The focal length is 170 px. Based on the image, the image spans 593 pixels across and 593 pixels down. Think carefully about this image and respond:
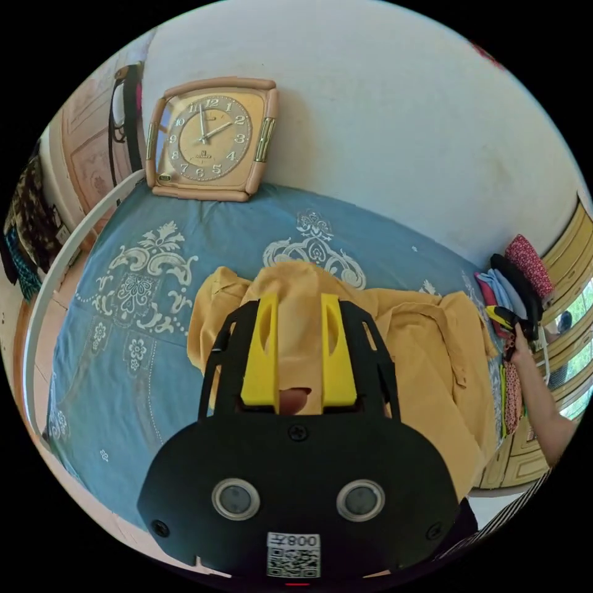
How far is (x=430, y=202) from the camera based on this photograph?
1.694 feet

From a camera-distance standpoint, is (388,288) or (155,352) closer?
(155,352)

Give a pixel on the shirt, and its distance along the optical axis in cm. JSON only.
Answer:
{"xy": [395, 346], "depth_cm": 34.0}

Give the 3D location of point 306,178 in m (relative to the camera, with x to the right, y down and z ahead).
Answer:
(0.029, -0.437, 0.523)

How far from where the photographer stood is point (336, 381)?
0.07 meters

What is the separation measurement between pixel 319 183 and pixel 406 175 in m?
0.33

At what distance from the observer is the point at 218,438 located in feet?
0.14

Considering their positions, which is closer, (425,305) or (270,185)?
(425,305)

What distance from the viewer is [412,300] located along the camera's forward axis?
0.38 metres

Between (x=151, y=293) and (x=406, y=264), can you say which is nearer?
(x=151, y=293)

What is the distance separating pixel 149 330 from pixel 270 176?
594 millimetres

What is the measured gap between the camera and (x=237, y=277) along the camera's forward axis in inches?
12.14

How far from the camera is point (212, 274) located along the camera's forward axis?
1.020ft

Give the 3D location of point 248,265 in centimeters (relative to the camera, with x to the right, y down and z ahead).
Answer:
(-10.8, -7.9, 36.0)

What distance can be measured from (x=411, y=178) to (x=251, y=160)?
55.7 cm

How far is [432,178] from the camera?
433mm

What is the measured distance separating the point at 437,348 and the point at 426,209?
56.6 centimetres

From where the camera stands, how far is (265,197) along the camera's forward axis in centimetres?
48.9

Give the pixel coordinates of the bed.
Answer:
[123,321]
